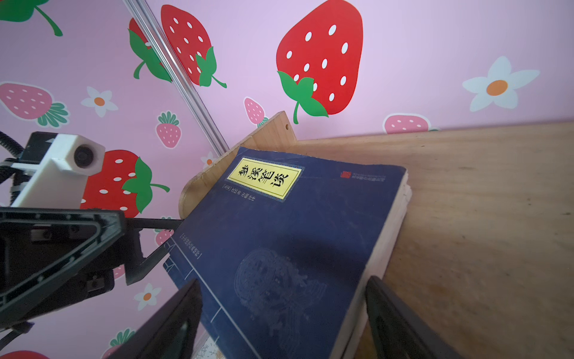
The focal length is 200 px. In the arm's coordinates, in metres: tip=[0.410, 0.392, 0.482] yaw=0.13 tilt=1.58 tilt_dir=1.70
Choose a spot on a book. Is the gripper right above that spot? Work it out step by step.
Book: pixel (285, 238)
Going straight down, the gripper lands at: (295, 312)
Error right in the picture ≈ -0.001 m
Error up in the picture ≈ 0.041 m
Picture right, in the arm's axes = (cos(yaw), sin(yaw)) = (cos(0.13), sin(0.13)) = (0.992, 0.130)
Picture up, in the arm's axes = (-sin(yaw), cos(yaw)) = (-0.130, 0.992)
Move = error right × picture right + error up × picture up = -0.001 × (0.992, 0.130) + 0.041 × (-0.130, 0.992) = (-0.006, 0.041) m
Goal = tip + move = (0.410, 0.392) + (-0.006, 0.041) = (0.404, 0.433) m
Length of the move = √((-0.006)² + 0.041²) = 0.041 m
Lined up (within 0.02 m)? 0.041 ≥ 0.02, so no
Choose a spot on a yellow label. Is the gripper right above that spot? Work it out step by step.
Yellow label: pixel (266, 177)
Going straight down, the gripper lands at: (295, 312)
Error right in the picture ≈ -0.013 m
Error up in the picture ≈ 0.104 m
Picture right, in the arm's axes = (cos(yaw), sin(yaw)) = (cos(0.13), sin(0.13)) = (0.992, 0.130)
Picture up, in the arm's axes = (-sin(yaw), cos(yaw)) = (-0.130, 0.992)
Move = error right × picture right + error up × picture up = -0.013 × (0.992, 0.130) + 0.104 × (-0.130, 0.992) = (-0.026, 0.101) m
Goal = tip + move = (0.410, 0.392) + (-0.026, 0.101) = (0.384, 0.493) m
Length of the move = √((-0.026)² + 0.101²) = 0.104 m
Lined up (within 0.02 m)? 0.104 ≥ 0.02, so no
